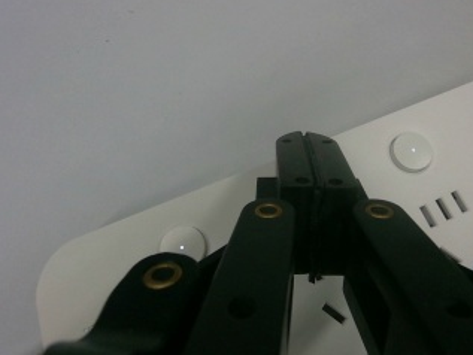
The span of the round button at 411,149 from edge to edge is 15 mm.
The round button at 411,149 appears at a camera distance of 115 mm.
